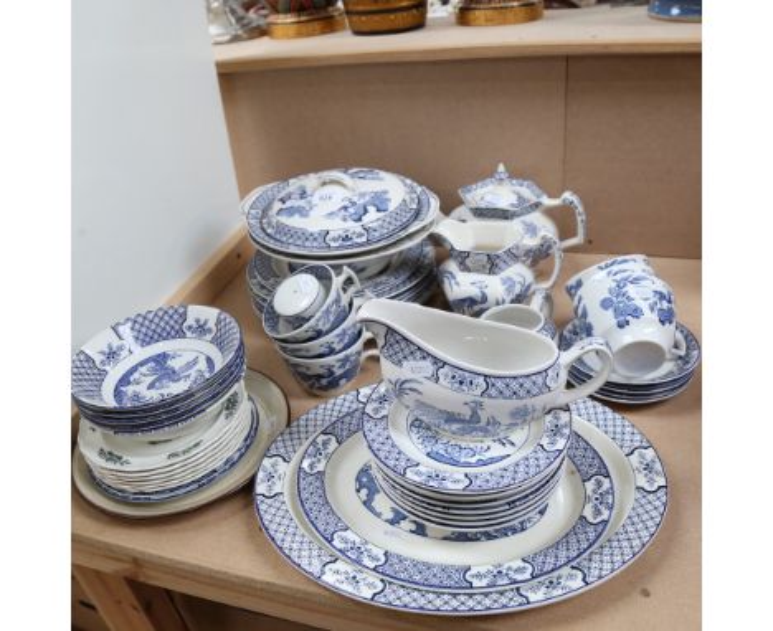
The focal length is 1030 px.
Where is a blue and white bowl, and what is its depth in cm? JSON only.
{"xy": [157, 367], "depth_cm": 99.5}
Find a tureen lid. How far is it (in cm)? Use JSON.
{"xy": [332, 210], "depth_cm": 110.2}
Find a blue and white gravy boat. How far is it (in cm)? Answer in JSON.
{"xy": [473, 369], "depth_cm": 83.0}
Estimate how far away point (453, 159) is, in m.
1.286
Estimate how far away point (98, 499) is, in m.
0.948
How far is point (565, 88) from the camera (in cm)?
118.0
